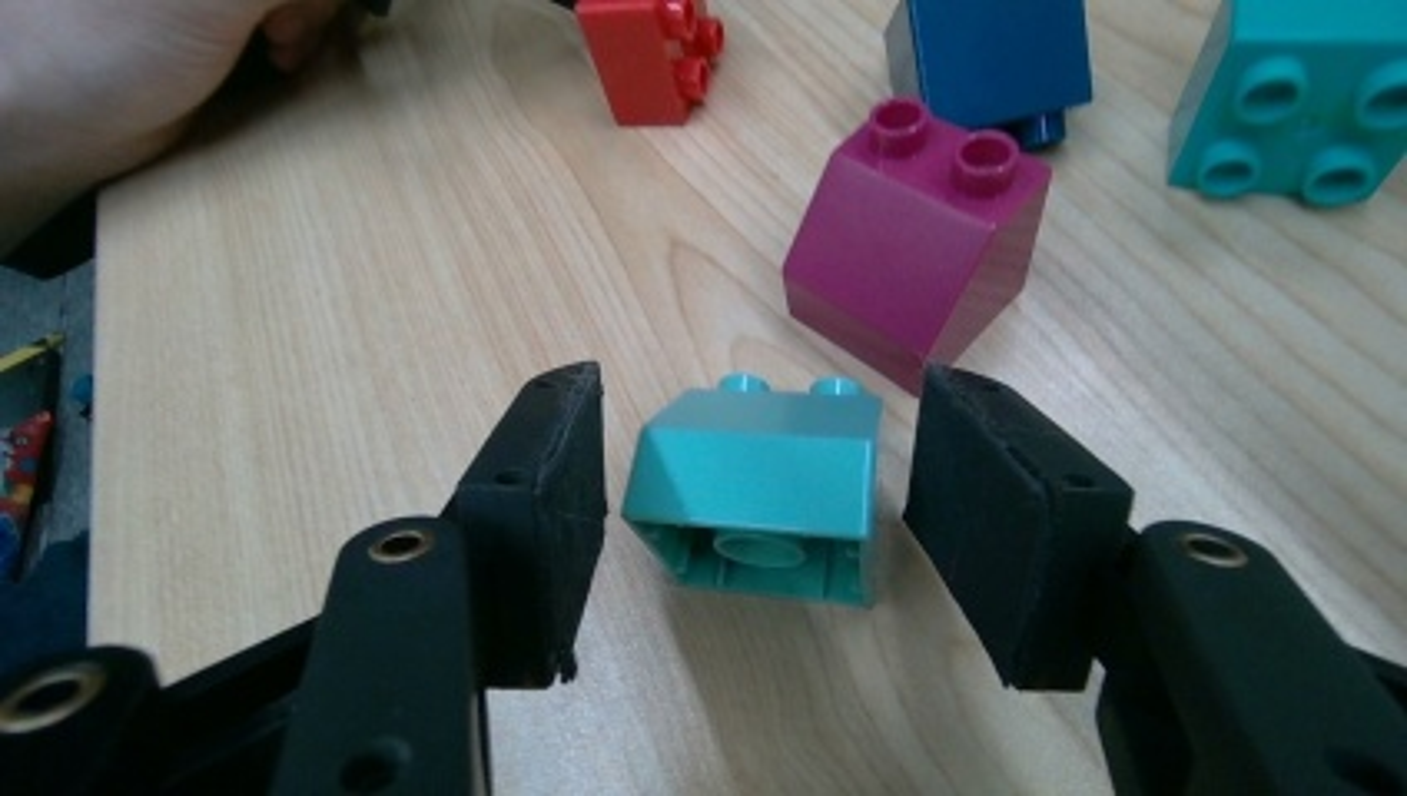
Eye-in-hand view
Against the teal block located at 748,492, is the magenta block located at 907,266 down or up in the picture?
(A) up
(B) down
Answer: (A) up
Check this for me: is the magenta block located at 907,266 wider than 1.1 inches?
(A) Yes
(B) No
Answer: (A) Yes
Is the teal block located at 748,492 too wide for the fingers, given they open to 1.7 inches?
(A) No
(B) Yes
Answer: (A) No
